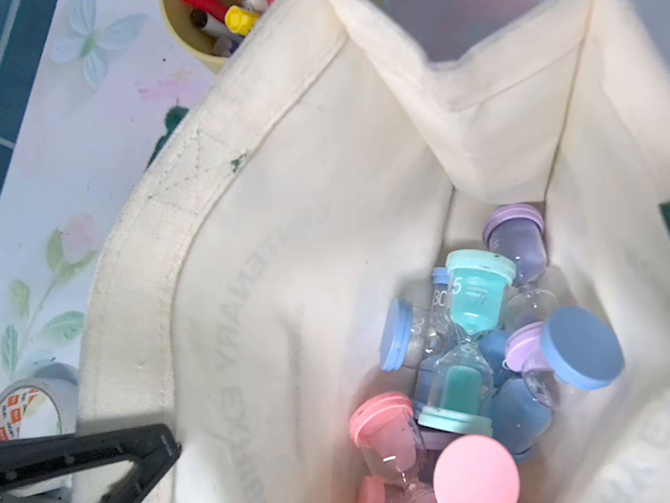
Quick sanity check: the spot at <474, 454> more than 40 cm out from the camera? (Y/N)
N.

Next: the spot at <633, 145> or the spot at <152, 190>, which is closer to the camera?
spot at <633, 145>

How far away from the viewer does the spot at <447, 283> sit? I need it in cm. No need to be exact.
31

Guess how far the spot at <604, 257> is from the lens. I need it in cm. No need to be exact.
23

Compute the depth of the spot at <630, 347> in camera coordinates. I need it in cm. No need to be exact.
21

